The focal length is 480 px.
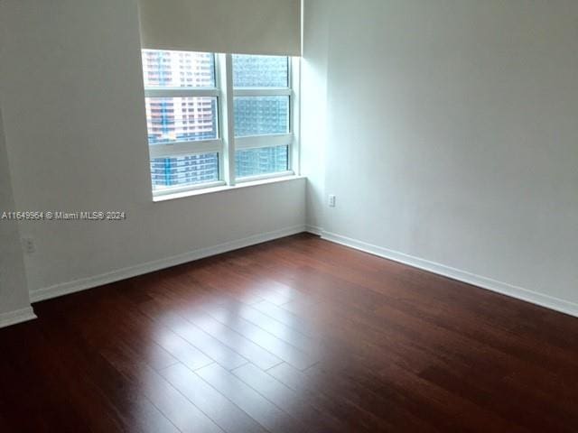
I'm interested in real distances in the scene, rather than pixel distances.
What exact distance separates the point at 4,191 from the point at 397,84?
117 inches

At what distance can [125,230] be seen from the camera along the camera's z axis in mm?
3746

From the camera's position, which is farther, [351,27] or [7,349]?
[351,27]

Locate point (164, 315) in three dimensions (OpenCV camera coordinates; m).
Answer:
(-0.83, 0.66, 3.20)

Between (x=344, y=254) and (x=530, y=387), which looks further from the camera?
(x=344, y=254)

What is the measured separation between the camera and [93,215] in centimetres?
355

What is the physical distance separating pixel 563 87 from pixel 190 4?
2.77 m

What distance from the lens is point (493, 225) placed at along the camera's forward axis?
3.50 metres

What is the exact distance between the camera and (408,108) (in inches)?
152

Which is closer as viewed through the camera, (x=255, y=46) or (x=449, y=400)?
(x=449, y=400)

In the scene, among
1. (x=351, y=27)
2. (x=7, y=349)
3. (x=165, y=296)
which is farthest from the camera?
(x=351, y=27)

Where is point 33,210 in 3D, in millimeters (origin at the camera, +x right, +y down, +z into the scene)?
(-1742, -40, 3264)

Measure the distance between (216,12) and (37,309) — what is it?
2.69m

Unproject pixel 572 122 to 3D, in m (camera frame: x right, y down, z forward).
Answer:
(1.78, -0.59, 3.00)

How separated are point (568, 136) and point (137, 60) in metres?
3.01

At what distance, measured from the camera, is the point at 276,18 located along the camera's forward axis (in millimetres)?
4391

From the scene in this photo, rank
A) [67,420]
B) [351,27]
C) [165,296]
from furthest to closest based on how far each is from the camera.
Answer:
[351,27] > [165,296] > [67,420]

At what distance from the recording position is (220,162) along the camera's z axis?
4.44m

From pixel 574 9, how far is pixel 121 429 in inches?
133

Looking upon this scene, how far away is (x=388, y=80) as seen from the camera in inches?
156

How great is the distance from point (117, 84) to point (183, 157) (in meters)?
0.88

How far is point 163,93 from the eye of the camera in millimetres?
3871

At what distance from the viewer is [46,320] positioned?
3105 mm
